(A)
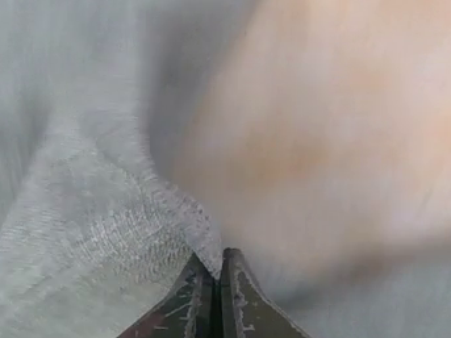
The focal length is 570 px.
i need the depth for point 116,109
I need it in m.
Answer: approximately 0.219 m
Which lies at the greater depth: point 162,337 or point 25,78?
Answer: point 25,78
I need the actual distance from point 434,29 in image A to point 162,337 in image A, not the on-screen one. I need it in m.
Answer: approximately 0.226 m
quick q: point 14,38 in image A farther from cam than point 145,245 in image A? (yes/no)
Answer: yes
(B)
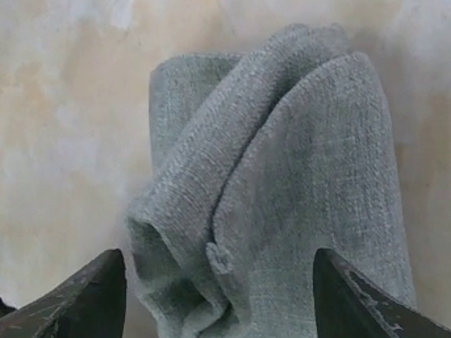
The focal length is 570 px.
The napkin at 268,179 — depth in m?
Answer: approximately 0.153 m
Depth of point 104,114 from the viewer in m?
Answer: approximately 0.234 m
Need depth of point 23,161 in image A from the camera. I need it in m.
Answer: approximately 0.247 m
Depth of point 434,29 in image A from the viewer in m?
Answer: approximately 0.264 m
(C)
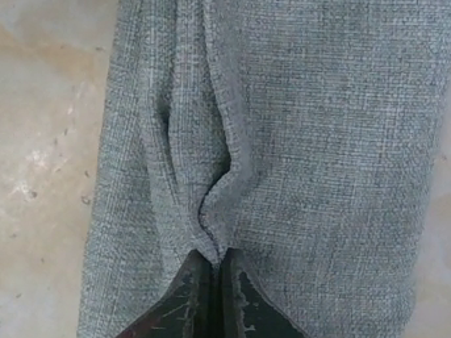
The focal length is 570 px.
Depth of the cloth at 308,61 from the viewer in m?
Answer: approximately 0.152 m
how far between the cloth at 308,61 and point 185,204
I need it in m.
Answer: approximately 0.050 m
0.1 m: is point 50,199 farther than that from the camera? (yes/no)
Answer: yes
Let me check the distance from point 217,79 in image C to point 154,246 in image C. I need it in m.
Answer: approximately 0.049 m
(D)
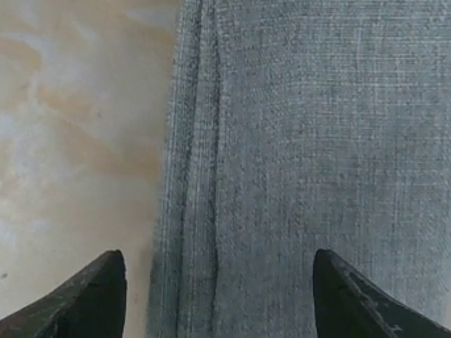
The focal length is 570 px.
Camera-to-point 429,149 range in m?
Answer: approximately 0.161 m
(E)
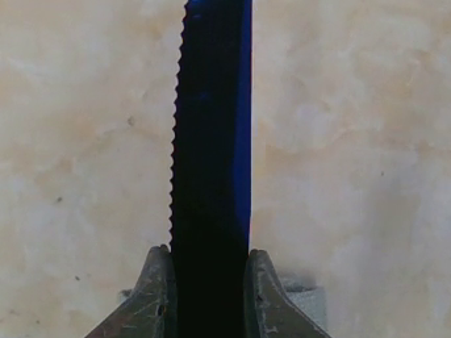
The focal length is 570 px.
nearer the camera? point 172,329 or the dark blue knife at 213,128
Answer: point 172,329
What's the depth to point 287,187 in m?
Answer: approximately 0.247 m
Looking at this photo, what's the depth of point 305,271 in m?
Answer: approximately 0.238 m
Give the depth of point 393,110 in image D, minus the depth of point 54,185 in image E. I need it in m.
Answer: -0.094 m
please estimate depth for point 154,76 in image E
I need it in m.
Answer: approximately 0.261 m
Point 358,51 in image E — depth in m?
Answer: approximately 0.259 m
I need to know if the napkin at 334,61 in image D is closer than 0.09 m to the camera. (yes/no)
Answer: no
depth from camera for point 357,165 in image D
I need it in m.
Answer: approximately 0.160 m
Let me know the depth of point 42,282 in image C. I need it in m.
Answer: approximately 0.165 m
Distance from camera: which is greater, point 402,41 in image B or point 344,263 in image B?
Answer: point 402,41 in image B
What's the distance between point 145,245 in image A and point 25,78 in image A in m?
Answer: approximately 0.124 m
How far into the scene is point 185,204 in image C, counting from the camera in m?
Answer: approximately 0.147 m
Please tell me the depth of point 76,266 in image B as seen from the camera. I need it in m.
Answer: approximately 0.242 m
